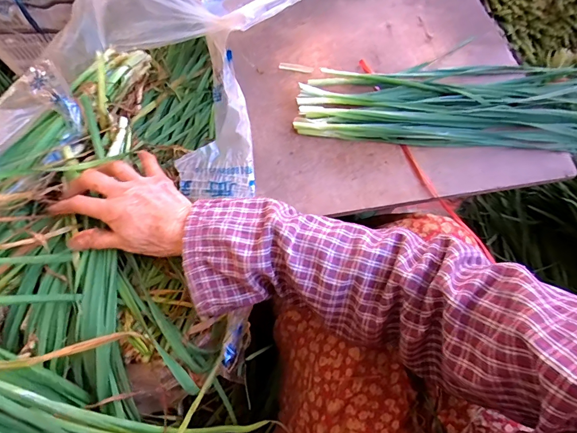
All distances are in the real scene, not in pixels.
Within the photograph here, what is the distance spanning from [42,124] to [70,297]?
0.227m

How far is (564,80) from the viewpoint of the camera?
58.4 centimetres

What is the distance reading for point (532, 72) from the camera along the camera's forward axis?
614mm

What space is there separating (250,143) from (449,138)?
0.272 meters

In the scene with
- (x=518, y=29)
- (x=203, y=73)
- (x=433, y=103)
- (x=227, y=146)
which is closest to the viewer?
(x=227, y=146)

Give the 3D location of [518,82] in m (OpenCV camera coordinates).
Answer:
(0.362, -0.211, 0.578)

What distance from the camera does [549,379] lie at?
201 millimetres

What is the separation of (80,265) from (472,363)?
36.4cm

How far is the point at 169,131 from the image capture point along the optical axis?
514 millimetres

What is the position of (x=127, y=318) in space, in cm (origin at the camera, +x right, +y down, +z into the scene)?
(-16.1, 10.2, 36.3)

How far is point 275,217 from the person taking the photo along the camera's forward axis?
32.7cm

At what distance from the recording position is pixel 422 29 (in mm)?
625

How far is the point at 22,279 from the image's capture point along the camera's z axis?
14.86 inches

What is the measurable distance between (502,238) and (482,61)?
369mm

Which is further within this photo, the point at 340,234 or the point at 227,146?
the point at 227,146

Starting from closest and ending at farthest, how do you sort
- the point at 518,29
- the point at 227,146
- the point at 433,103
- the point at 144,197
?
the point at 144,197 < the point at 227,146 < the point at 433,103 < the point at 518,29

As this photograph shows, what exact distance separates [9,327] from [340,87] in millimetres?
499

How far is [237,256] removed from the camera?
0.326 m

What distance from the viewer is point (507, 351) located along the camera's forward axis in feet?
0.754

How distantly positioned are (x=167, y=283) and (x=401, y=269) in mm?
244

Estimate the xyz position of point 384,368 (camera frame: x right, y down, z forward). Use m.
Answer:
(0.098, 0.156, 0.375)

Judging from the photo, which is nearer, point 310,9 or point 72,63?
point 72,63

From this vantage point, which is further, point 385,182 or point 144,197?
point 385,182
